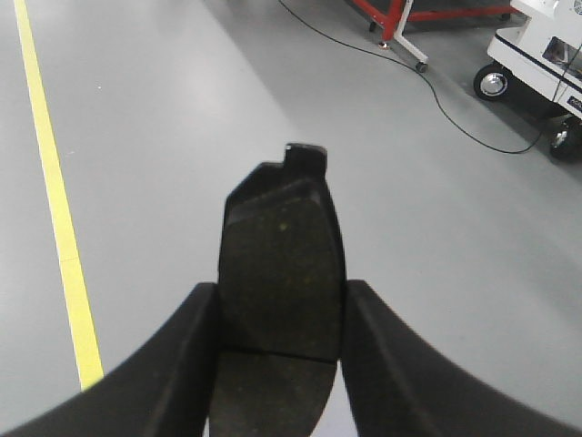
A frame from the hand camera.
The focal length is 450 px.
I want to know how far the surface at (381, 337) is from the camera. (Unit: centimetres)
approx. 9.1 centimetres
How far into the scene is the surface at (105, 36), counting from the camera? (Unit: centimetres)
approx. 228.6 centimetres
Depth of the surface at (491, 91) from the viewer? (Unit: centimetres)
approx. 232.5 centimetres
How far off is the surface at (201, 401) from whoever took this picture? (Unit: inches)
approx. 4.0 inches
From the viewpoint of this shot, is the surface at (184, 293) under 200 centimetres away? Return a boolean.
true
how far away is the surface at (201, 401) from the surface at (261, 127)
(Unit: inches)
approx. 73.6 inches
